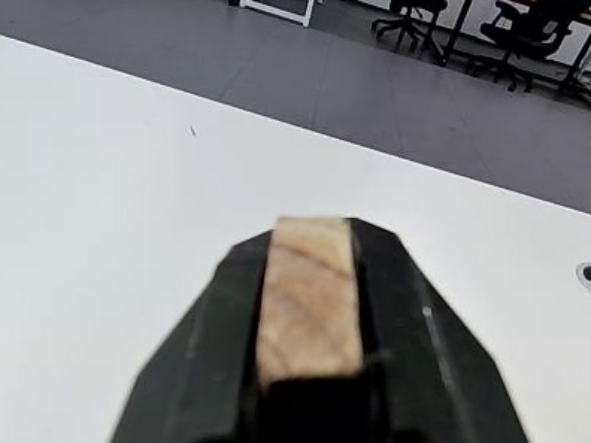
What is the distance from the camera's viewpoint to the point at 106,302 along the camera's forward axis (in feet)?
0.89

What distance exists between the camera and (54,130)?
403 mm

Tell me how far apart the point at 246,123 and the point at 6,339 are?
33.0 cm

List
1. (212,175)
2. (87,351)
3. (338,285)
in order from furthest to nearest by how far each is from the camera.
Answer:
1. (212,175)
2. (87,351)
3. (338,285)

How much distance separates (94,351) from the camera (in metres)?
0.24

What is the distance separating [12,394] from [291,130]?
0.37 meters

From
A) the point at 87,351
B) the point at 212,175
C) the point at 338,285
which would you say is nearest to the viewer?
the point at 338,285

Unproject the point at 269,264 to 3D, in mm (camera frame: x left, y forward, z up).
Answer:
(4, 71, -7)

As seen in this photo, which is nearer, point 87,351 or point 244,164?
point 87,351

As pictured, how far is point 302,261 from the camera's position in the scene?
0.07 meters

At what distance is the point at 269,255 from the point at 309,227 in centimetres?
1.0

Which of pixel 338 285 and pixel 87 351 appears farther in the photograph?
pixel 87 351

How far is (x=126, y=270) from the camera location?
297mm

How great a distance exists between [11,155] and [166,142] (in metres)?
0.13

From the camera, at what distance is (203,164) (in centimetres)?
41.9

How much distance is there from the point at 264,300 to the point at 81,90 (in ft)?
1.59

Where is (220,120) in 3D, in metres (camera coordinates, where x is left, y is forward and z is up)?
(0.083, 0.491, 0.111)

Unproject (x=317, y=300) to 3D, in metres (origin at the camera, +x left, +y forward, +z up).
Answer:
(-0.003, 0.066, -0.012)

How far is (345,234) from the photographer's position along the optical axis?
0.08 m

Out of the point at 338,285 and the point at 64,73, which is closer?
the point at 338,285

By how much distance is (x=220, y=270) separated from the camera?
72mm

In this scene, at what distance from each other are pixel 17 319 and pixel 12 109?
25.3 cm

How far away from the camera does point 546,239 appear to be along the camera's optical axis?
18.52 inches
